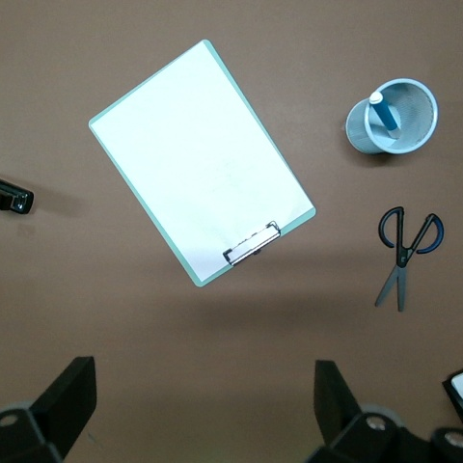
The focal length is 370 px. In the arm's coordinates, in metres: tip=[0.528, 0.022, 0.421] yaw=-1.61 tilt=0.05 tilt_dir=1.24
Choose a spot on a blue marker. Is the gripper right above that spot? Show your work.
Blue marker: at (377, 101)
Where the gripper would land: (237, 244)
Gap right in the picture ≈ 0.173 m
Gap up in the picture ≈ 0.183 m
Picture right, in the arm's axes = (cos(yaw), sin(yaw)) = (cos(-1.61), sin(-1.61)) = (-0.039, -0.999)
Picture up, in the arm's axes = (-sin(yaw), cos(yaw)) = (0.999, -0.039)
Move = gap right × picture right + gap up × picture up = 0.173 × (-0.039, -0.999) + 0.183 × (0.999, -0.039) = (0.176, -0.180) m
New position = tip + move = (0.528, 0.022) + (0.176, -0.180) = (0.704, -0.158) m
Distance to move = √(0.176² + (-0.180)²) = 0.252 m
Lined up (within 0.02 m)? 0.252 ≥ 0.02, so no
